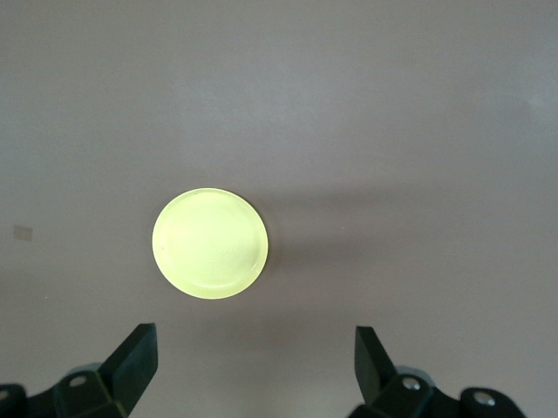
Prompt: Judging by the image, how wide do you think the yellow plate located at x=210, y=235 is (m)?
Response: around 0.19 m

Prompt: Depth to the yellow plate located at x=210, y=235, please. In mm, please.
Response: around 552 mm

